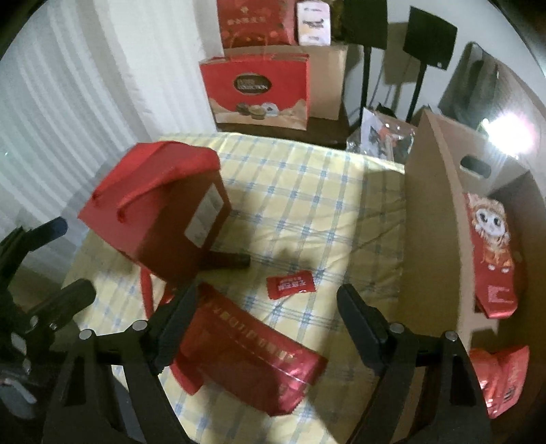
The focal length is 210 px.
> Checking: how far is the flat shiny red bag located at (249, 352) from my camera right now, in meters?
I'd estimate 0.167 m.
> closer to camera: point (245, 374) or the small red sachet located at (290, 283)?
Point (245, 374).
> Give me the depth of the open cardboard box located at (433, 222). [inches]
It's about 5.7 in away.
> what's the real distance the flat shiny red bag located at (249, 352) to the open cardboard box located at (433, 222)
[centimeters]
20.3 cm or so.
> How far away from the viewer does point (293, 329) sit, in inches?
Roughly 7.2 in.
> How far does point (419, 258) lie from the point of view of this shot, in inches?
Its depth is about 6.3 in.
